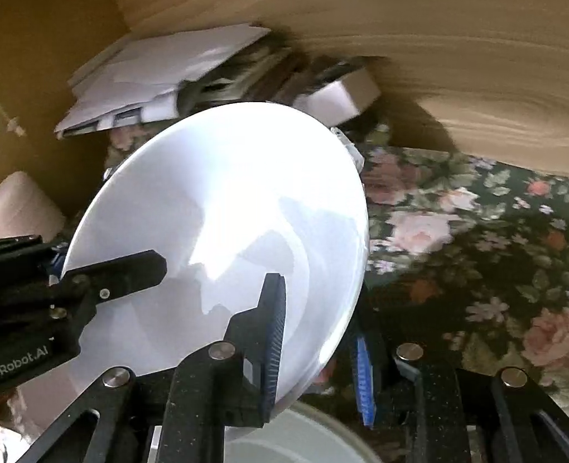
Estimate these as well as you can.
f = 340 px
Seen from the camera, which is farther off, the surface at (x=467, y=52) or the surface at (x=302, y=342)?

the surface at (x=467, y=52)

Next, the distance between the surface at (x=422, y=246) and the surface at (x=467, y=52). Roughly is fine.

Roughly 7 in.

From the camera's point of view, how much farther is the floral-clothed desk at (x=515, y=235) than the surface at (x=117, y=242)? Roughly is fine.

That's about 3 in.

